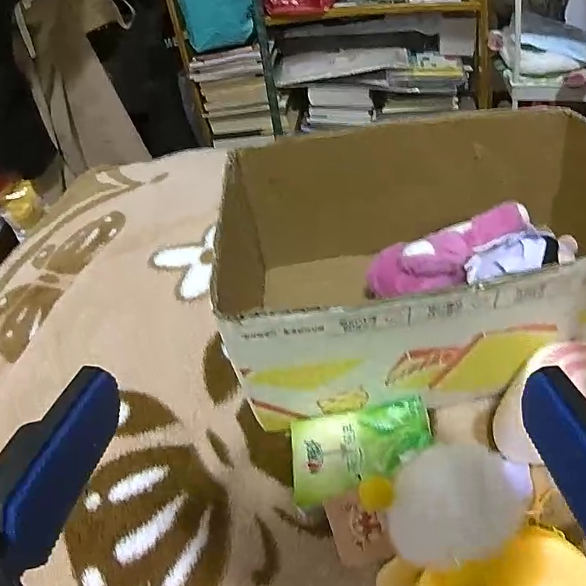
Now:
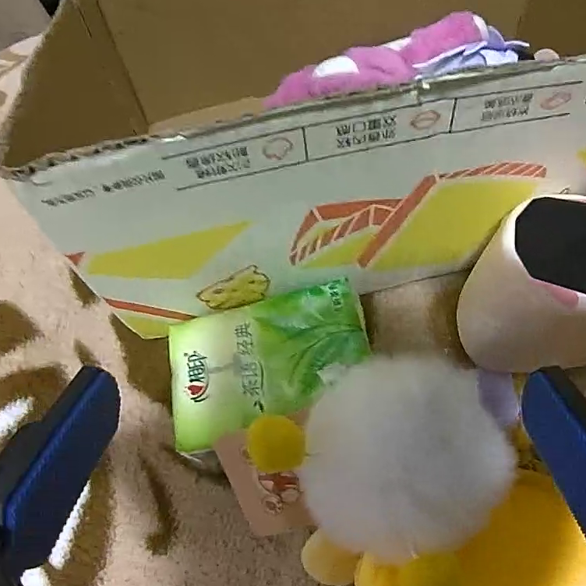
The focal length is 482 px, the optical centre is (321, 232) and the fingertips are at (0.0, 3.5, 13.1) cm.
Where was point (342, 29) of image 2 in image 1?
[421, 208]
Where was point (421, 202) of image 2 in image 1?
[473, 350]
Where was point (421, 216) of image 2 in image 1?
[472, 358]
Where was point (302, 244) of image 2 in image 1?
[395, 373]
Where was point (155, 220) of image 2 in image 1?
[307, 353]
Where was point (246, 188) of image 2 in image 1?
[369, 338]
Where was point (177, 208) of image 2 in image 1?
[323, 347]
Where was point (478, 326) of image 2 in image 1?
[505, 432]
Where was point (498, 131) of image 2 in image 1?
[524, 306]
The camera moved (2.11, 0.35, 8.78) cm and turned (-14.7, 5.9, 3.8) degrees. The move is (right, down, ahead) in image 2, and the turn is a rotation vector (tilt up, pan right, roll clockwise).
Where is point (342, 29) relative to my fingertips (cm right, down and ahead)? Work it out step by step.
Match in image 1: (421, 208)
Lens distortion: too large to triangulate
Estimated depth ≈ 24.9 cm
Right of the camera ≈ 1.2 cm
Down from the camera ≈ -11.2 cm
Offset = (right, down, depth) − fingertips = (1.2, -11.2, 24.9) − (0.0, 3.5, 13.1) = (1.2, -14.7, 11.8) cm
Would closing now pinch that exact spot? no
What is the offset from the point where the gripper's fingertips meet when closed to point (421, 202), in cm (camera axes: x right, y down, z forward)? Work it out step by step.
Match in image 1: (473, 350)
Lens distortion: too large to triangulate
Estimated depth ≈ 15.5 cm
Right of the camera = (x − centre x) × depth / focal length = (421 − 321) × 15.5 / 482 = 3.2 cm
Down from the camera = (y − centre y) × depth / focal length = (202 − 232) × 15.5 / 482 = -1.0 cm
Offset = (right, down, depth) − fingertips = (3.2, -1.0, 15.5) − (0.0, 3.5, 13.1) = (3.2, -4.5, 2.4) cm
Would closing now pinch that exact spot? no
